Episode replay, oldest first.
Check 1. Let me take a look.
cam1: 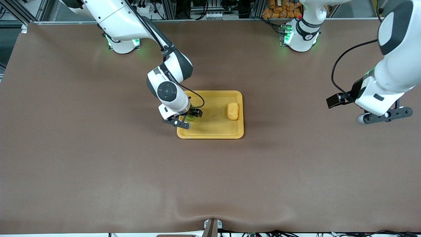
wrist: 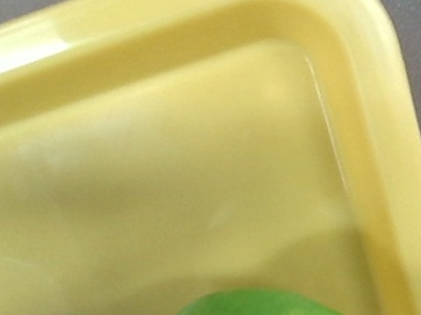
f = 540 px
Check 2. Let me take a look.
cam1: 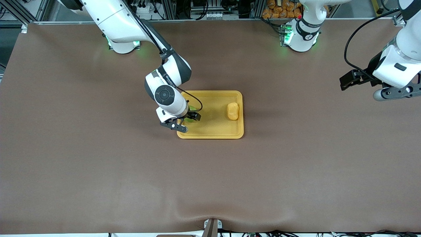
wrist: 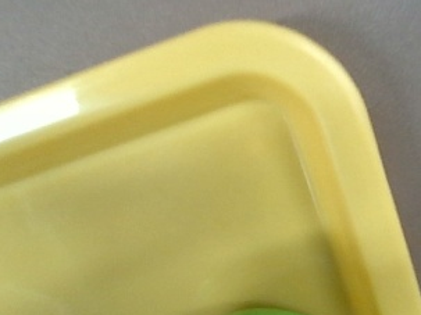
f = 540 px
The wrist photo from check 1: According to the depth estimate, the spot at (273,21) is 15.5 centimetres from the camera.
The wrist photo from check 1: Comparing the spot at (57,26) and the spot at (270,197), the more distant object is the spot at (270,197).
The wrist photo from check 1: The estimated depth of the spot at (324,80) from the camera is 16.2 centimetres.
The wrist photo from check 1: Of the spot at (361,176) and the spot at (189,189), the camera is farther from the spot at (189,189).
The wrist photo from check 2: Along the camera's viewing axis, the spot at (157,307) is 20.2 centimetres out.
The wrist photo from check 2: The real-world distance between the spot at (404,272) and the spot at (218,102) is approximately 7.9 centimetres.
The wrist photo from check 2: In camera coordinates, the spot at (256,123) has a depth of 18.0 centimetres.
